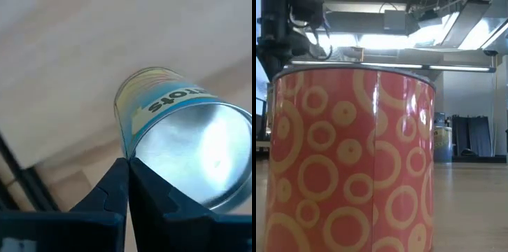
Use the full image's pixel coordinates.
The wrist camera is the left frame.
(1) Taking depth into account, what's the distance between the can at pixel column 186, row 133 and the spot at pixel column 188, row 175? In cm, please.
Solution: 2.5
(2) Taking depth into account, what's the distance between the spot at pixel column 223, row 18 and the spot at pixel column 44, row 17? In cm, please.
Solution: 17.3
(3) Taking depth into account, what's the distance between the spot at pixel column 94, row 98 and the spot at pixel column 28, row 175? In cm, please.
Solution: 14.2
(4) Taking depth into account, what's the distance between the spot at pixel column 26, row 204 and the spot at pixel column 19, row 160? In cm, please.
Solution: 9.4
